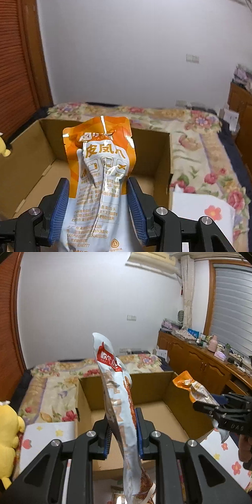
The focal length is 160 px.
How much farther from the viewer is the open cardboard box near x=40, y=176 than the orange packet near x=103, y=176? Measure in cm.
23.1 cm more distance.
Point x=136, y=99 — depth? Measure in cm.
Roughly 204.6 cm from the viewpoint.
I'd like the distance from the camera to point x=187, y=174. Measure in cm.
That's 68.6 cm.
